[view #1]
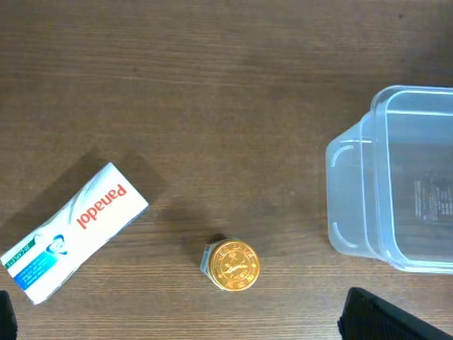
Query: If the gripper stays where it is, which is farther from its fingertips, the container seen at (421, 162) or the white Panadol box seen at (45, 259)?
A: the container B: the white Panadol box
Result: A: the container
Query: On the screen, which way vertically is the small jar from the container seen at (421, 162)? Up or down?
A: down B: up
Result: A: down
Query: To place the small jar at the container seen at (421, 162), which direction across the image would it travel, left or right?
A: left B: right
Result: B: right
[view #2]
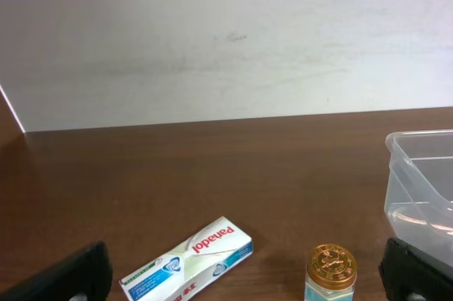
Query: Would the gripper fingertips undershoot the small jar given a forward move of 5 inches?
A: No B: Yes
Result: A: No
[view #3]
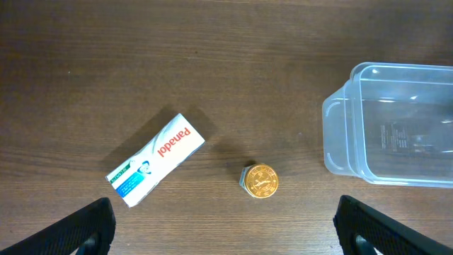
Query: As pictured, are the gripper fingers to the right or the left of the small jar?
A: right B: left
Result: B: left
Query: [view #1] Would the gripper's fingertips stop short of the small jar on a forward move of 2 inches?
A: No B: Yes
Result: B: Yes
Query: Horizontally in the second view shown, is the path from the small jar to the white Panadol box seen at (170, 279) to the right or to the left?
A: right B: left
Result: B: left
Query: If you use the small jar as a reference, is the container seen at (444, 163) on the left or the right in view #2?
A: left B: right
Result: B: right
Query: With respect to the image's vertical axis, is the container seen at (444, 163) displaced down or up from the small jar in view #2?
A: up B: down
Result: A: up
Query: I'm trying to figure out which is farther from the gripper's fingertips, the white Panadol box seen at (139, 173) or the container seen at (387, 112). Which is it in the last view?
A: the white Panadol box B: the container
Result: B: the container
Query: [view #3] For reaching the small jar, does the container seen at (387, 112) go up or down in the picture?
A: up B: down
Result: B: down
